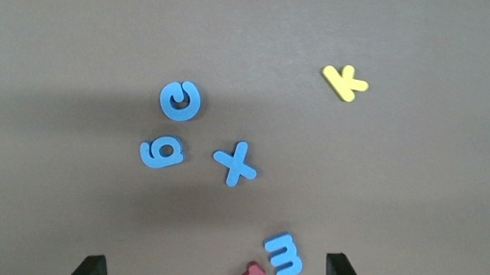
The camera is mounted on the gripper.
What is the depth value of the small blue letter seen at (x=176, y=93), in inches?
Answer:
Roughly 11.4 in.
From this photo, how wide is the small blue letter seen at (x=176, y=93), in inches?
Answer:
I'd put it at 1.2 in.
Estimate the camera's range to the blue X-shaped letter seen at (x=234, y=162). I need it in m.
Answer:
It's about 0.299 m away.
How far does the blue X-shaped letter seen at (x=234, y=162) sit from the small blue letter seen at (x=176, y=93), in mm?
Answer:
71 mm
